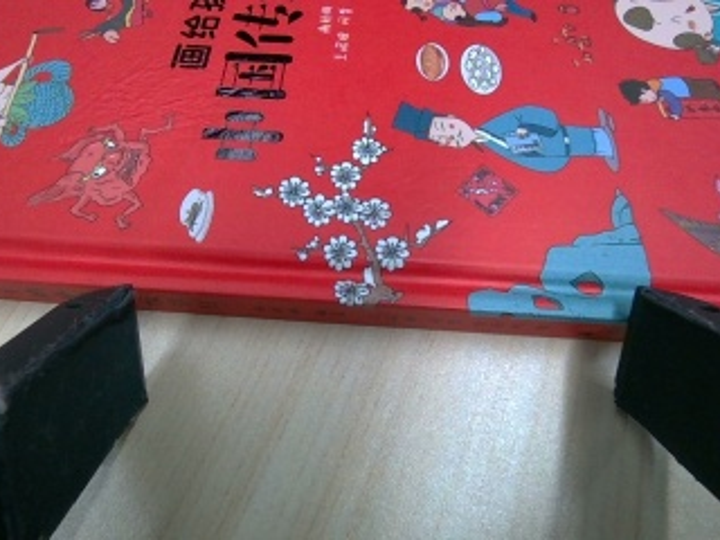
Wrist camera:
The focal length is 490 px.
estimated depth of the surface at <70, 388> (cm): 6
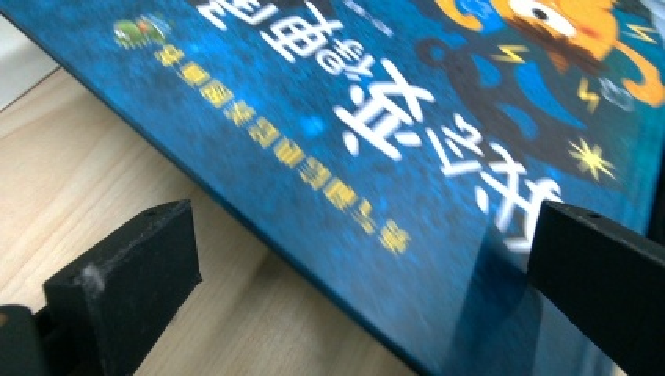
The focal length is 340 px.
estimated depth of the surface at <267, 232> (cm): 9
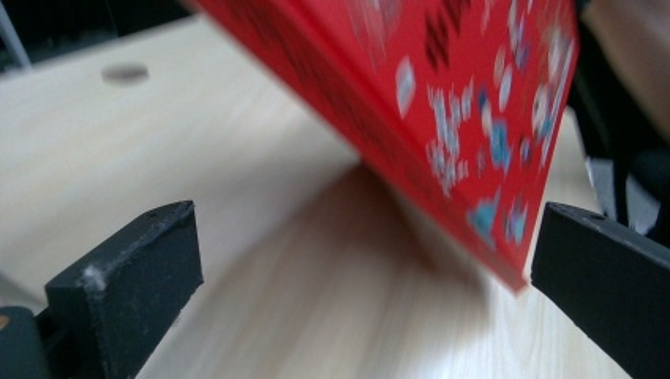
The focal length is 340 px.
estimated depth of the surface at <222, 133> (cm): 32
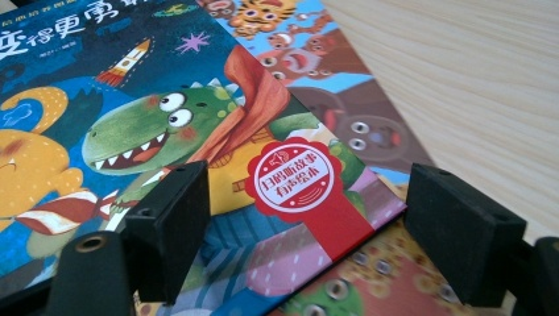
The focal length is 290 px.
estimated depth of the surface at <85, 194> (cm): 11
